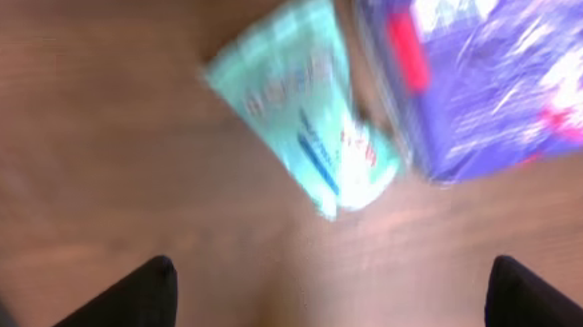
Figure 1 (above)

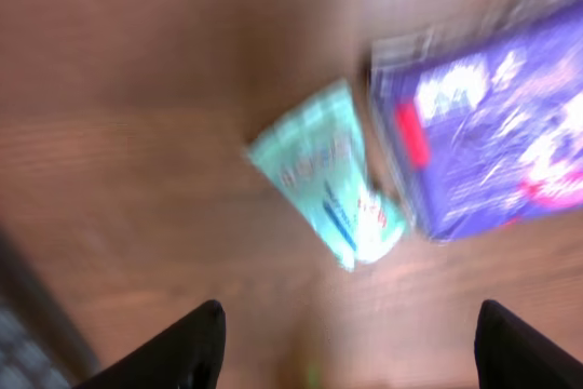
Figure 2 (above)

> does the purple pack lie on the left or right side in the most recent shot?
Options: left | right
right
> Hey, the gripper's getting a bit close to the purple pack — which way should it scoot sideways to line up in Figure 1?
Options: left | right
right
